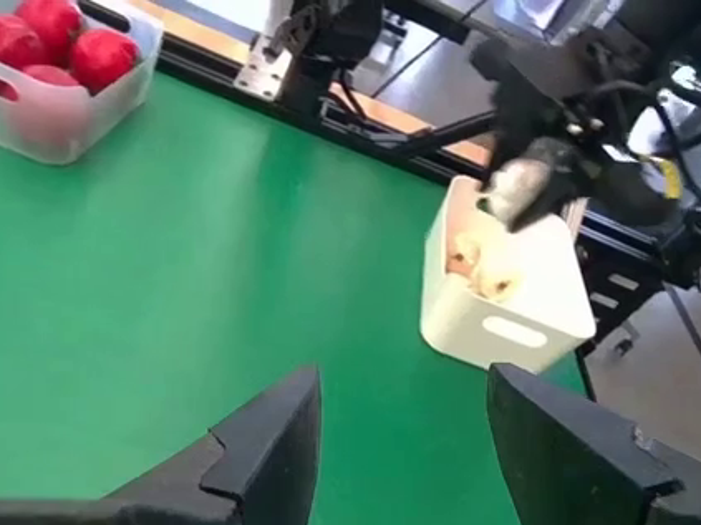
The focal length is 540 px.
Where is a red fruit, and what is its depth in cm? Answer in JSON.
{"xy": [103, 50], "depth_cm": 50.3}
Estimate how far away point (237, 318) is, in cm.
43.7
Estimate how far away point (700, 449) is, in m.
2.011
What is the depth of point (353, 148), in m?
0.692
